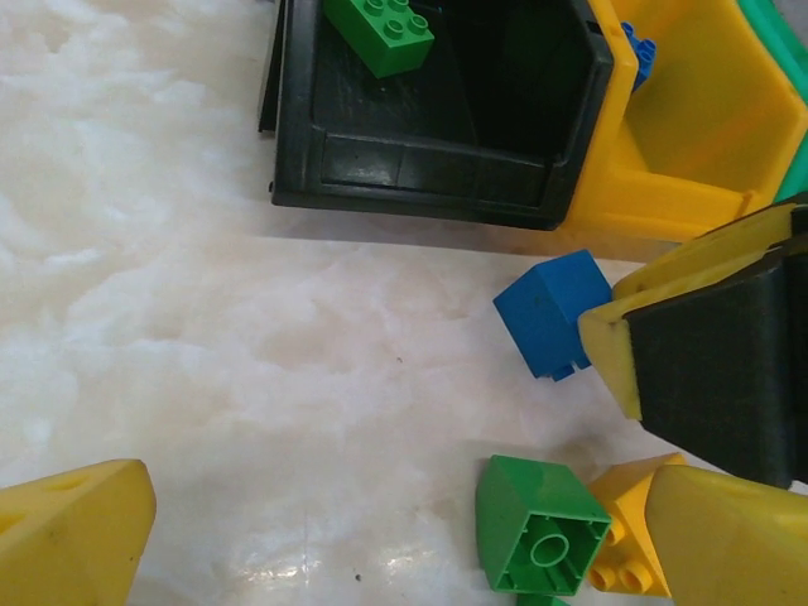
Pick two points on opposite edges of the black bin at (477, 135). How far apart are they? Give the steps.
Real size ≈ 12.6 cm
Opposite edges: (265, 87), (596, 118)
Size in pixels = √((596 − 265)² + (118 − 87)²) = 332 px
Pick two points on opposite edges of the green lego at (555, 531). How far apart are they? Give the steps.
Real size ≈ 4.0 cm
Opposite edges: (476, 520), (602, 538)
Size in pixels = √((602 − 476)² + (538 − 520)²) = 127 px
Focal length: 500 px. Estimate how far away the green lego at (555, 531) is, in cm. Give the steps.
Distance from the camera = focal length × real size / size in pixels = 500 × 4.0 / 127 = 15.7 cm
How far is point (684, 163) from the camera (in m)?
0.278
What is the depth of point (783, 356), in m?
0.114
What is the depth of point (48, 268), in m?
0.157
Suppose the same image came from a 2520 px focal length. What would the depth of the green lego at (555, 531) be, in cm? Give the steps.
Distance from the camera = focal length × real size / size in pixels = 2520 × 4.0 / 127 = 79.4 cm
